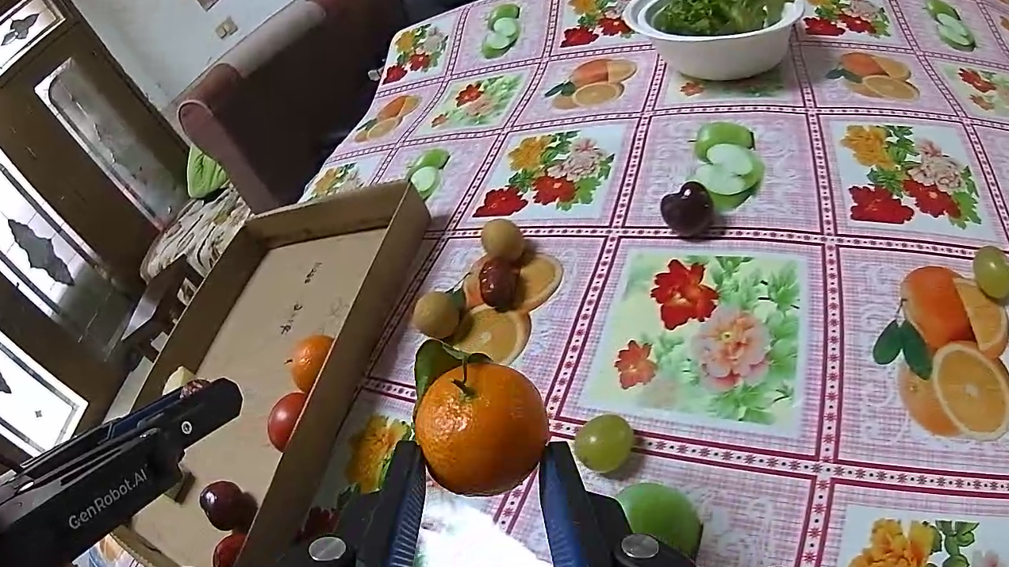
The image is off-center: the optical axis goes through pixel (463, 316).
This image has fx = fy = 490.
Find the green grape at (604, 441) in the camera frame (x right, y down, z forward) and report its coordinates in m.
(0.049, 0.043, 0.182)

